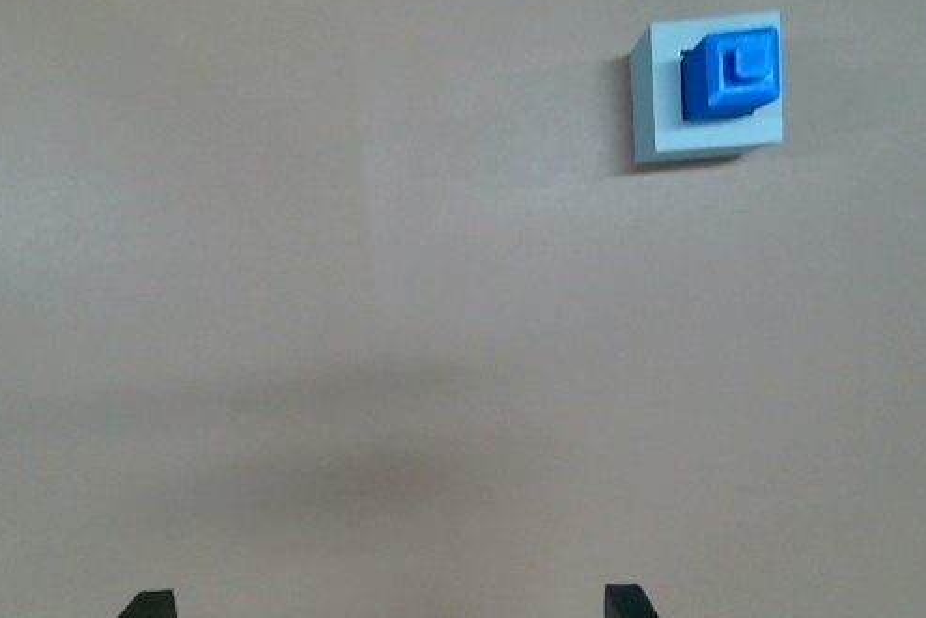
### width check, the small bright blue plastic block at (x=730, y=71) vs 6 in: is it wider
nope

### Find the distance between the small bright blue plastic block at (x=730, y=71) and the camera. I need it in inches.
18.6 in

